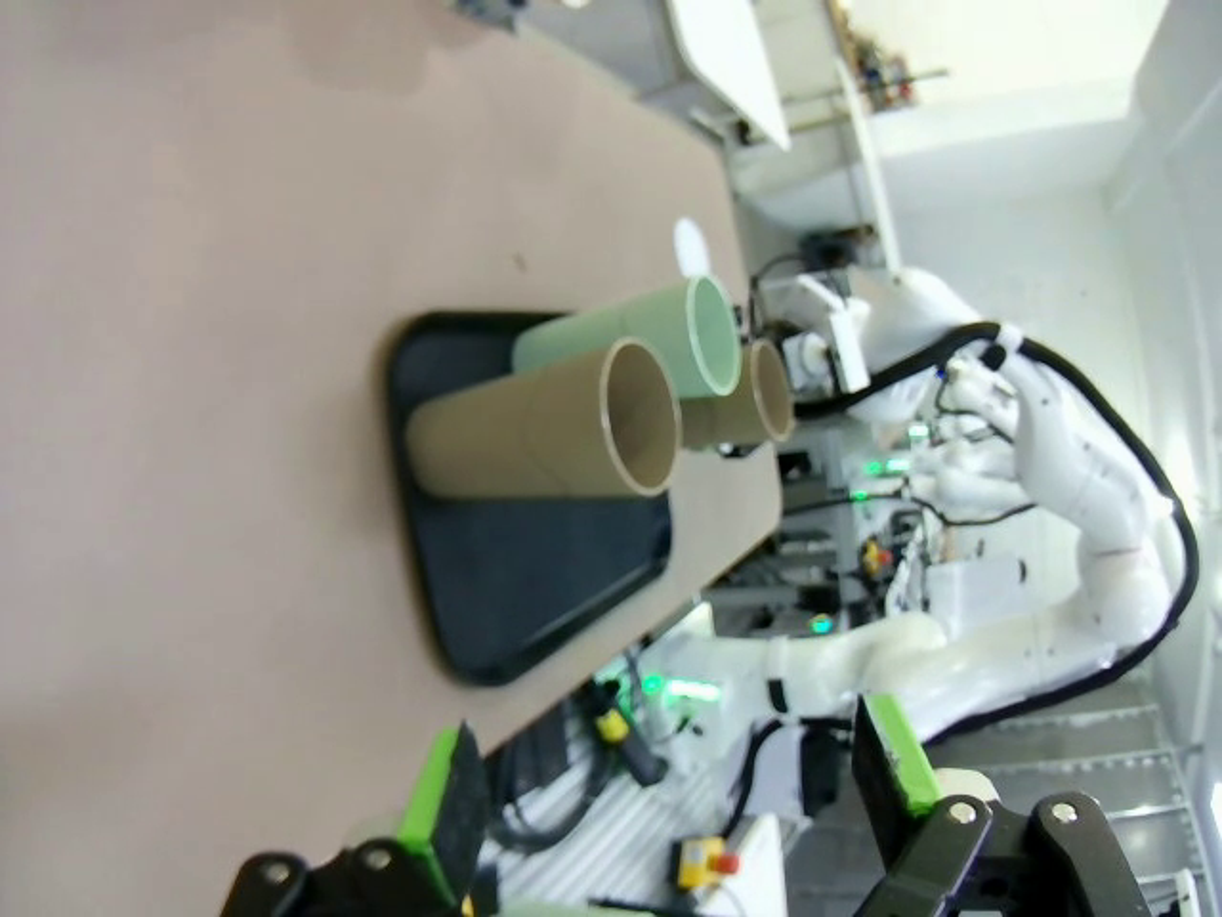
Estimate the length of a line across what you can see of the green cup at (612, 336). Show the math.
Real span ≈ 16.9 cm
Endpoints: (518, 336), (737, 336)
Apparent span = 737 - 518 = 219 px
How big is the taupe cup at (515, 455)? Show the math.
Real span ≈ 16.8 cm
Endpoints: (421, 485), (676, 405)
Apparent span = √((676 - 421)² + (485 - 405)²) = 267 px
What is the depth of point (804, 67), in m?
3.234
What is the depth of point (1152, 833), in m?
2.672
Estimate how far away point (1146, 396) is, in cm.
370.3
